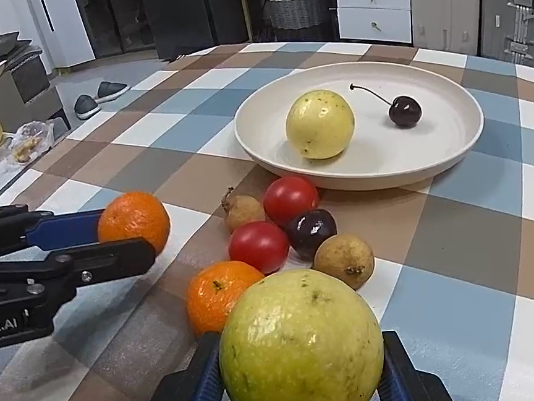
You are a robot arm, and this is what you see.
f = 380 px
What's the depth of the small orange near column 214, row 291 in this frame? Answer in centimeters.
16.6 centimeters or so.
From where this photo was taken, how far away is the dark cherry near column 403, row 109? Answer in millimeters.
It's roughly 281 millimeters from the lens.
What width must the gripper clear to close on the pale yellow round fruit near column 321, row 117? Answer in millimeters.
Looks like 47 millimeters.
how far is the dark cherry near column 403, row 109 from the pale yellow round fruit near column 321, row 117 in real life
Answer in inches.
Approximately 3.3 inches.
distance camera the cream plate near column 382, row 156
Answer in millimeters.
Approximately 270 millimeters.
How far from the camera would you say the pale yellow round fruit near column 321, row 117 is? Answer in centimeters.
Roughly 24.2 centimeters.
